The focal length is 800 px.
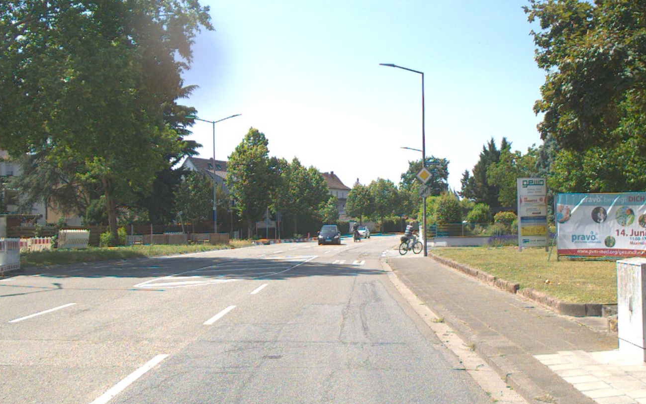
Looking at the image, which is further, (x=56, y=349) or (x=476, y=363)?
(x=56, y=349)

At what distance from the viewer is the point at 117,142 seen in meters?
32.6

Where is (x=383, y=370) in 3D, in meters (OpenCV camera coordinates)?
(0.65, 1.72, 8.51)

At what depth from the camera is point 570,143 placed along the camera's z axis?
17809mm

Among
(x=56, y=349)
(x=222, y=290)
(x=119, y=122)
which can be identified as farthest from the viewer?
(x=119, y=122)

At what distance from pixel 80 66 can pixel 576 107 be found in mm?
18291

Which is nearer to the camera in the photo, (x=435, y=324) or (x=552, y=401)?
(x=552, y=401)

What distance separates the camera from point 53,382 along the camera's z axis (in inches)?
308

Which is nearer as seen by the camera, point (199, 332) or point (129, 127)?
point (199, 332)

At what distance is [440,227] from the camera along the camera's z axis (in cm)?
5576

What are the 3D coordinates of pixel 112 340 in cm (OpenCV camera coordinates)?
(-277, 174, 1060)

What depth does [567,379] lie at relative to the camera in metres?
7.58

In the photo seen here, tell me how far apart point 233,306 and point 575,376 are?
8.69 meters

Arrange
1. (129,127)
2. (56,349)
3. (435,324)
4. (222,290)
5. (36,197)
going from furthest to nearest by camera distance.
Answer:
(36,197) > (129,127) > (222,290) > (435,324) > (56,349)

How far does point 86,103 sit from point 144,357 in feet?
68.0

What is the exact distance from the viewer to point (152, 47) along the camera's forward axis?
106 feet

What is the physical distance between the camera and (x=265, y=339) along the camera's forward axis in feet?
35.2

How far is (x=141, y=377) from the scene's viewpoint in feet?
26.7

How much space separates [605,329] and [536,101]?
833cm

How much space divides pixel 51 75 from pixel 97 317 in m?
16.7

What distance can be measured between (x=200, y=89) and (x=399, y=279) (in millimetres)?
58461

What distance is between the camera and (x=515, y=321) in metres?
12.0

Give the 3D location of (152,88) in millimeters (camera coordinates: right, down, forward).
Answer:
(-6804, -4316, 32386)
